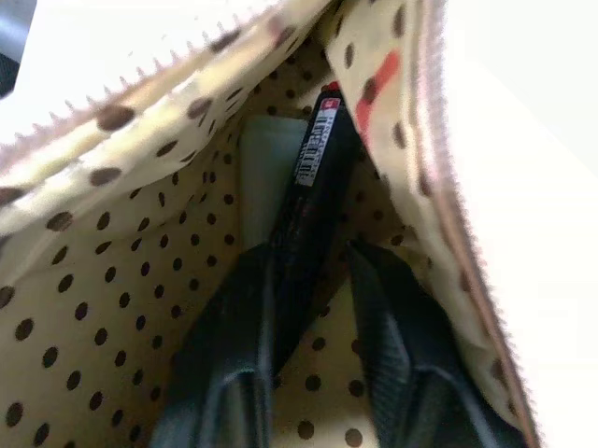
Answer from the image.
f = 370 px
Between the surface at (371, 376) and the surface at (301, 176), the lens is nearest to the surface at (371, 376).
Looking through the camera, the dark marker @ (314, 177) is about 4.5 inches away.
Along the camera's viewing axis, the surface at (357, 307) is 3.3 inches out.
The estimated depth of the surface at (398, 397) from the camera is 2.4 inches.
